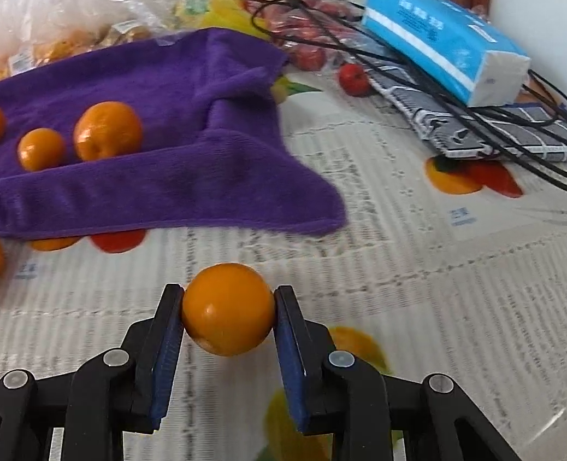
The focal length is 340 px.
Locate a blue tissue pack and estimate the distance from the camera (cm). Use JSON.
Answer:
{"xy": [441, 39], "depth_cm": 22.3}

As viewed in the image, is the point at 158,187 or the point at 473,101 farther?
the point at 473,101

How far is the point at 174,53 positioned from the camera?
0.278 metres

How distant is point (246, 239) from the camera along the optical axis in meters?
0.166

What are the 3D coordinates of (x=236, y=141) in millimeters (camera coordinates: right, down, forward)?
(-22, -42, 152)

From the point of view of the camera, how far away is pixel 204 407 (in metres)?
0.113

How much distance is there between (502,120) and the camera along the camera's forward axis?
8.94 inches

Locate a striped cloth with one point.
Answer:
[517, 130]

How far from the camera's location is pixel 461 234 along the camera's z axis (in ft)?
0.543

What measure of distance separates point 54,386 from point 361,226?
0.150 metres

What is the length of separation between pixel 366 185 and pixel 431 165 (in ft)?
0.163

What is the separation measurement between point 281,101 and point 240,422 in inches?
8.65

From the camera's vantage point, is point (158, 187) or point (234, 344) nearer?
point (234, 344)

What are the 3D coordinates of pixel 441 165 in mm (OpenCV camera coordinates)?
(103, -39, 198)

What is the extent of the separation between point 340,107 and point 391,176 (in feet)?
0.256

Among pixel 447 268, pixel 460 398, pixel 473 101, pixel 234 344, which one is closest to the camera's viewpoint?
pixel 460 398

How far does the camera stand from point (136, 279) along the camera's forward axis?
0.488 ft

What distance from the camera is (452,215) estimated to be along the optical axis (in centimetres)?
17.4

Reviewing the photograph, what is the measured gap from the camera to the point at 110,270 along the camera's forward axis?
15.1 cm
